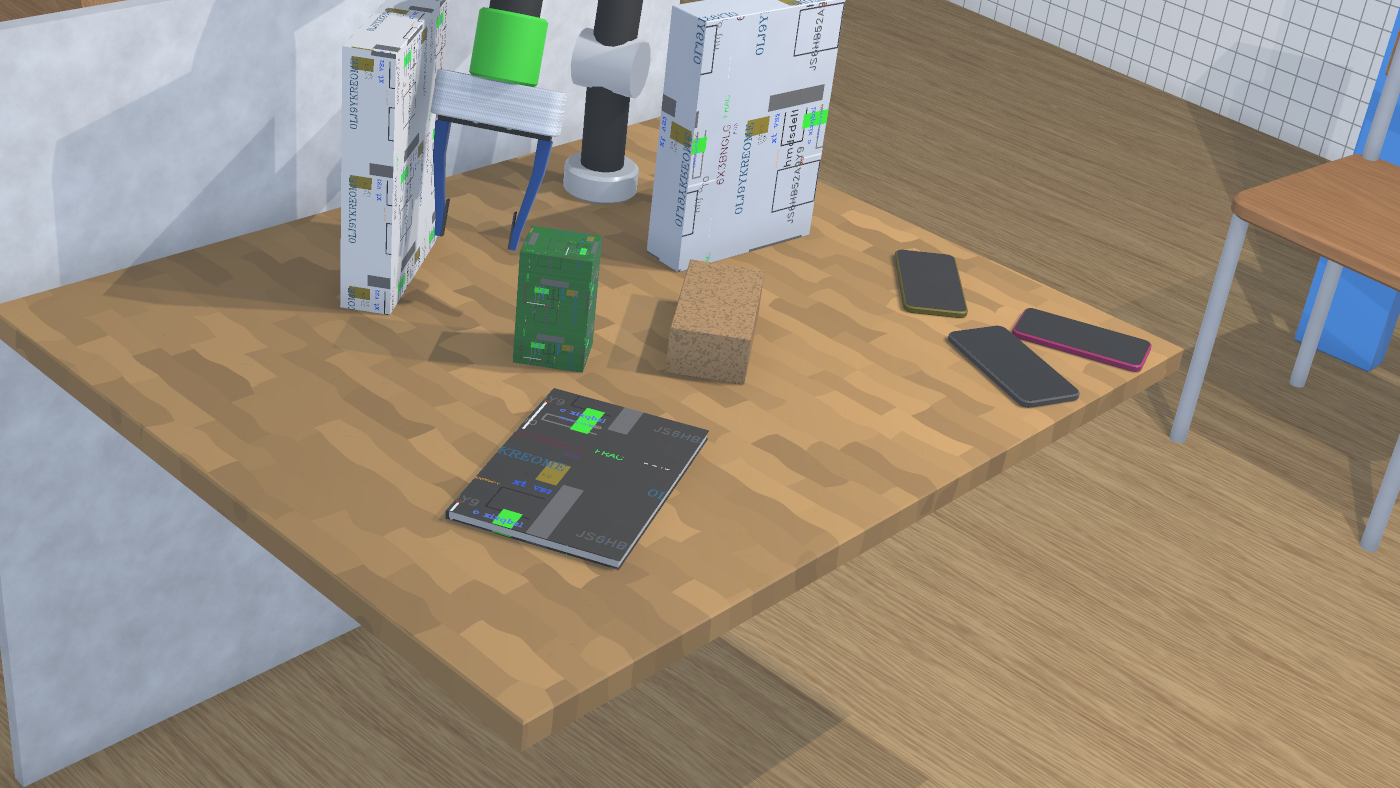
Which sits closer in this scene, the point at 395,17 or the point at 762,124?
the point at 395,17

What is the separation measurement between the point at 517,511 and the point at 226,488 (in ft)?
0.83

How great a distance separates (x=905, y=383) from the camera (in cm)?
183.2

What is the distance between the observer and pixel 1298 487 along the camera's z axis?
300.5cm

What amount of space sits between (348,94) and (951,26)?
3.50 metres

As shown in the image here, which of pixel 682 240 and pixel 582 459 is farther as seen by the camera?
pixel 682 240

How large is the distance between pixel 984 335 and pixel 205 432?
32.63 inches

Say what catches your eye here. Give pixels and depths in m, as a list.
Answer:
- phone [1082,339]: 1.945 m
- box [388,151]: 1.745 m

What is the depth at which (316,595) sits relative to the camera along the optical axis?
2324mm

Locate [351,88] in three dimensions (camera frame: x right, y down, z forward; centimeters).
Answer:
(-33.8, -29.6, 171.8)

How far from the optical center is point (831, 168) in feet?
13.09

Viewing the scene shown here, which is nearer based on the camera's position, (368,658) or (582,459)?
(582,459)

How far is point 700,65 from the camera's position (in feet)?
6.15

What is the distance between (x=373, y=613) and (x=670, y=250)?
0.70 metres

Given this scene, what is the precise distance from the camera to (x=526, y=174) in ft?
7.17

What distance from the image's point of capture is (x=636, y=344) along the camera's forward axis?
1841mm

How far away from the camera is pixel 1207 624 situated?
8.639ft

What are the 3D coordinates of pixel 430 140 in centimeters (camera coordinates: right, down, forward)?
(-28.8, -27.1, 189.2)
